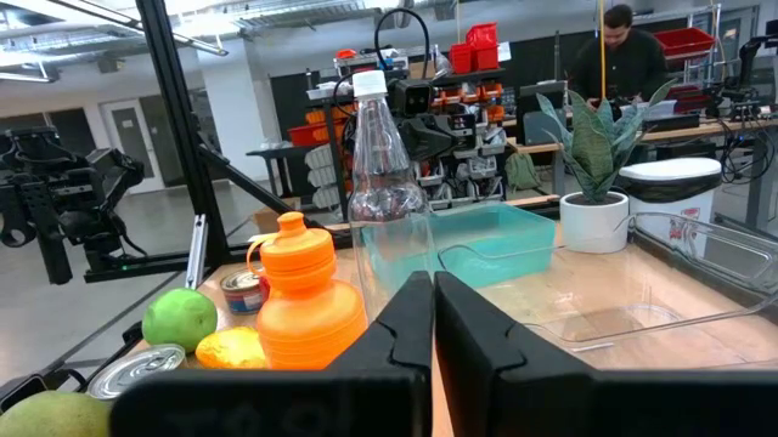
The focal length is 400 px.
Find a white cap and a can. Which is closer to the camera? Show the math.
White cap: pixel (368, 79), depth ≈ 36.7 cm
Can: pixel (163, 357), depth ≈ 41.6 cm
Compare the depths: 36.7 < 41.6
Closer to the camera: white cap
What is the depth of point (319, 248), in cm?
24.7
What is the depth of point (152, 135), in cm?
455.6
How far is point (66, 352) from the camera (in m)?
1.98
